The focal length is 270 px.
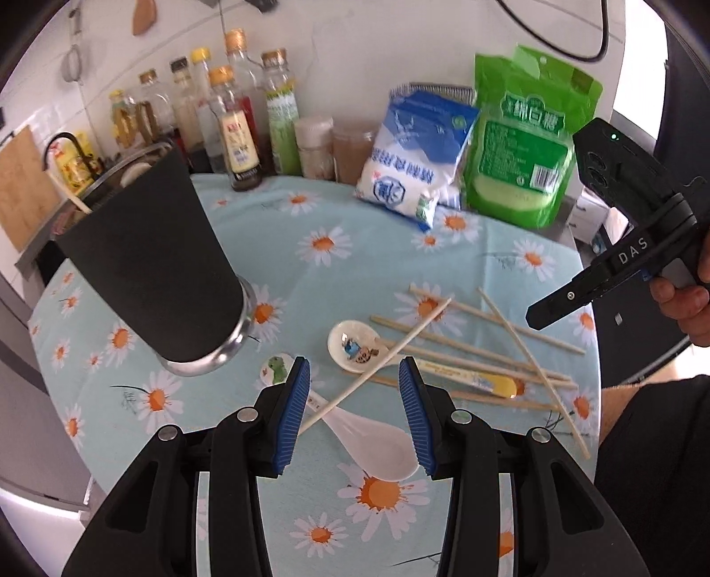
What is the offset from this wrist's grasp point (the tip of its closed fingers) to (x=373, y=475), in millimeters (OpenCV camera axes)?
(12, 85, 26)

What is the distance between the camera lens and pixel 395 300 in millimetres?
246

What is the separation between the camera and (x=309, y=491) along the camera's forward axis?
15.2 centimetres

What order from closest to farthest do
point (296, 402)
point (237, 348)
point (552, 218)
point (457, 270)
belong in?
point (296, 402), point (237, 348), point (457, 270), point (552, 218)

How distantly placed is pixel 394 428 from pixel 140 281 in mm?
194

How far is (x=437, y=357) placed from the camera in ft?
0.668

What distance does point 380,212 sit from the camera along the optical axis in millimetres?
324

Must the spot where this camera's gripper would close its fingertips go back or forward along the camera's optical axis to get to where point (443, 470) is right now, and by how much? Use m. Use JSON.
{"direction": "back", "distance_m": 0.067}

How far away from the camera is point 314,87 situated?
0.313 metres

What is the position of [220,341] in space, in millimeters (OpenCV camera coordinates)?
(-115, 37, 209)

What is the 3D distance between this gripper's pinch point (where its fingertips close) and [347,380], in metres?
0.078

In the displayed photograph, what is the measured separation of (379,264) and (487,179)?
0.181 metres

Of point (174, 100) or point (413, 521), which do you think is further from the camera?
point (174, 100)

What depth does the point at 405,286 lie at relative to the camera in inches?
10.02

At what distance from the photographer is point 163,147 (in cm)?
13.8

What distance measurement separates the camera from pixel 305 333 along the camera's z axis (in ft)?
0.750

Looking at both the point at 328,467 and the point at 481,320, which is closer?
the point at 328,467

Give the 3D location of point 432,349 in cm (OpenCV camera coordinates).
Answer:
(6.2, 4.3, 21.5)

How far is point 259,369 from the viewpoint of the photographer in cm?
20.9

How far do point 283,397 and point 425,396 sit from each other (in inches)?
1.94

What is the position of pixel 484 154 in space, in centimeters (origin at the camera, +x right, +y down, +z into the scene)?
(15.4, -17.1, 27.2)

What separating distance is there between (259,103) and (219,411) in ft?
1.312

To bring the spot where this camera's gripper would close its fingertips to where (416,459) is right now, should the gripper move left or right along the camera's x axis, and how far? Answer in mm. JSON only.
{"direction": "right", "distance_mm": 41}

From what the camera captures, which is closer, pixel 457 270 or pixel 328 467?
pixel 328 467

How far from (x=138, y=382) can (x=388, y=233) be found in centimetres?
31.2

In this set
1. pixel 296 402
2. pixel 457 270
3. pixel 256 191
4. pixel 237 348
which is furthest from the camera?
pixel 256 191

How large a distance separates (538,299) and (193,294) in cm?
31.1
